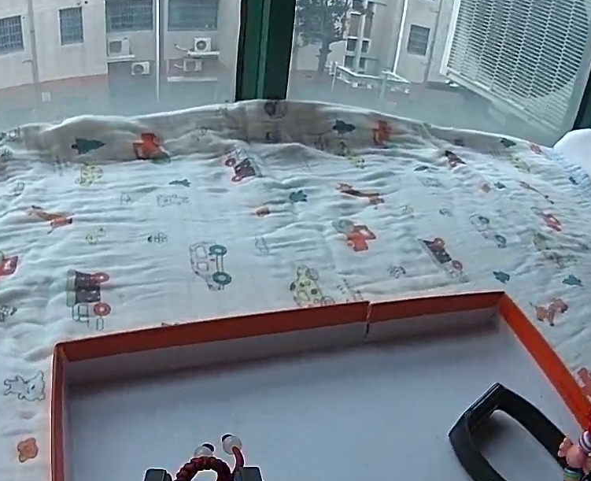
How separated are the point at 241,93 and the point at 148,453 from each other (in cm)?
41.5

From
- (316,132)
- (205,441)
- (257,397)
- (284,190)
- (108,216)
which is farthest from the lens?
(316,132)

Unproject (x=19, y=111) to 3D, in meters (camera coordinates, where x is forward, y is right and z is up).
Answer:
(0.441, -0.278, 0.152)

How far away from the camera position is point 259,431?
232mm

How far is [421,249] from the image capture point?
1.345 ft

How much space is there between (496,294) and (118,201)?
0.309 metres

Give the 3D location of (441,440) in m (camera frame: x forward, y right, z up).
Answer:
(0.246, 0.086, -0.106)

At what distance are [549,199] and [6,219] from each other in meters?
0.617

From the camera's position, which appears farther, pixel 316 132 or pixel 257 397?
pixel 316 132

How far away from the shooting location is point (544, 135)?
2.481 ft

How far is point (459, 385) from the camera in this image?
284 millimetres

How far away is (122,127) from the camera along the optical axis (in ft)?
1.518

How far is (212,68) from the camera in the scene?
0.508 metres

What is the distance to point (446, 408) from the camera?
26.7 cm

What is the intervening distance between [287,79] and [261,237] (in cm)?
23.1

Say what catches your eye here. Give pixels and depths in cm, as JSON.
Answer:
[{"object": "orange tray", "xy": [205, 328], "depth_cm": 25.6}]

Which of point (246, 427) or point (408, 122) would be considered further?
point (408, 122)

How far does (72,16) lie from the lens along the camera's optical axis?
41.9 cm
